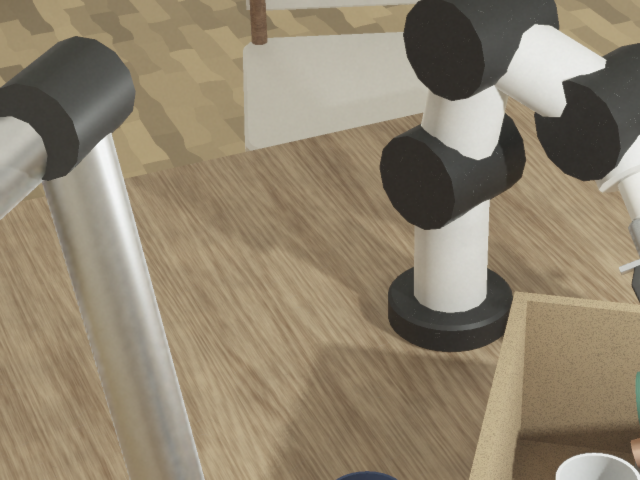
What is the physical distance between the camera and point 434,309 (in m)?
1.764

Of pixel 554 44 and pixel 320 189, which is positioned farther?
pixel 320 189

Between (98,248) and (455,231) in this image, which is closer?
(98,248)

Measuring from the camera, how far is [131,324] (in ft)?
3.517

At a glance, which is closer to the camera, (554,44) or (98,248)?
(98,248)

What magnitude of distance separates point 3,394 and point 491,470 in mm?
593

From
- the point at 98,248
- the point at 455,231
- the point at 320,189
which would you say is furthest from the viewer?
the point at 320,189

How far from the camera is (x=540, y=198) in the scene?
2.028 m

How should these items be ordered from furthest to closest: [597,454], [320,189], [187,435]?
[320,189]
[597,454]
[187,435]

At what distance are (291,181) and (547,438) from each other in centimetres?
59.7

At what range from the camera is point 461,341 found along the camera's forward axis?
174.6 centimetres

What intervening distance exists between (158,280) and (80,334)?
13.1 cm

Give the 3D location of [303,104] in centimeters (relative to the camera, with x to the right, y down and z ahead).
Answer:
(-2.7, -22.1, 265.8)

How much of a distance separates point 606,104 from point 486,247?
26.2cm

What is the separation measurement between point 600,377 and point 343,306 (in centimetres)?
37.0

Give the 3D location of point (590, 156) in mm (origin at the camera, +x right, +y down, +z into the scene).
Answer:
(262, -81, 1583)

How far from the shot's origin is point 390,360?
5.735 feet

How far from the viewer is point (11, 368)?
1.753 m

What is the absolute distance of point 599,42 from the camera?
3893 mm

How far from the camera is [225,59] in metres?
3.866

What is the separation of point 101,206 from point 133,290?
0.214 ft

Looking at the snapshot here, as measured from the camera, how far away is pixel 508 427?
1480mm

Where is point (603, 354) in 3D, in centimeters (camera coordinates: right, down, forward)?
(26.9, 10.9, 154.8)
